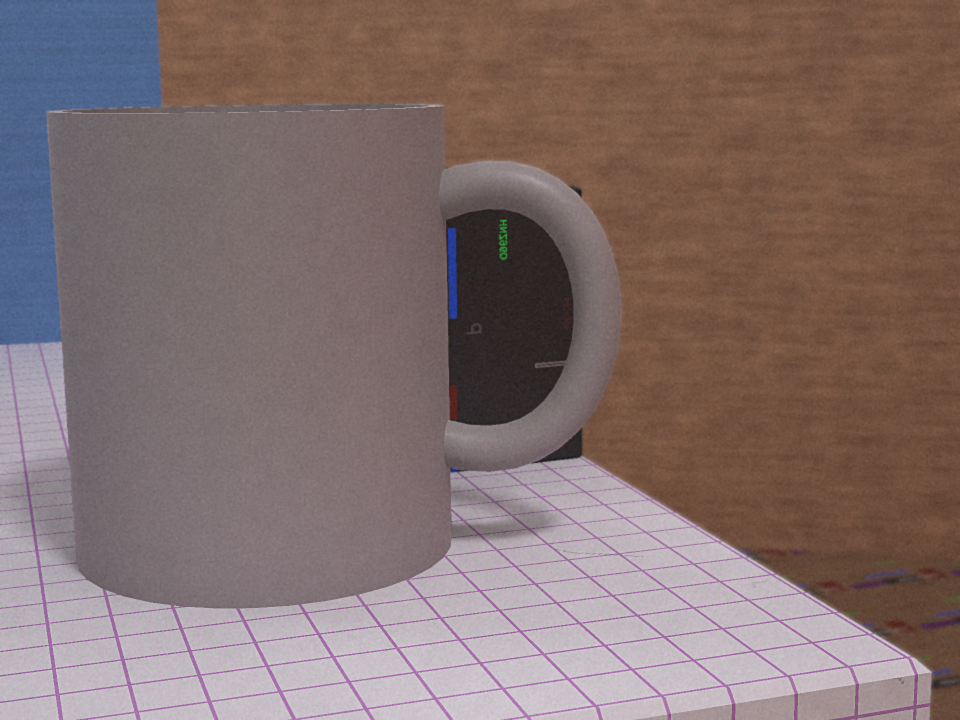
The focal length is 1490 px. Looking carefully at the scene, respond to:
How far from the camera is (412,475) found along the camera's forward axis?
301 mm

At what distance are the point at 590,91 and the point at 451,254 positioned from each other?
278.4cm

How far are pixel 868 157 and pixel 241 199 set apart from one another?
2875 millimetres

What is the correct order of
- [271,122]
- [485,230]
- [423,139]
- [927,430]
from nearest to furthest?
[271,122]
[423,139]
[485,230]
[927,430]

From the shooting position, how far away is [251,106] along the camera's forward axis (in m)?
0.346

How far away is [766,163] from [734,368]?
0.432m

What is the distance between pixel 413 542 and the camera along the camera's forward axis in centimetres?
30.3

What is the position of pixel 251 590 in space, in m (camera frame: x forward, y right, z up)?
(0.287, -0.044, -0.044)

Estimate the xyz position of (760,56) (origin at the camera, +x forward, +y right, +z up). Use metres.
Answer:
(3.010, 0.566, 0.612)

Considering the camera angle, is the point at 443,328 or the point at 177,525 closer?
the point at 177,525

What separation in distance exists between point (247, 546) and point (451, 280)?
11.2 cm

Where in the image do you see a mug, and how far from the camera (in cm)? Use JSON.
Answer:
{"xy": [284, 344], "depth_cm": 28.0}

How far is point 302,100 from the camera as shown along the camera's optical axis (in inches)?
127.28

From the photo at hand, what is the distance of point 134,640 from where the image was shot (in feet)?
0.893

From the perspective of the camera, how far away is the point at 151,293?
0.279 meters

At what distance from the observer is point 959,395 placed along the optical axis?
3049 mm

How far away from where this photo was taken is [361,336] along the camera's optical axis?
28.6cm
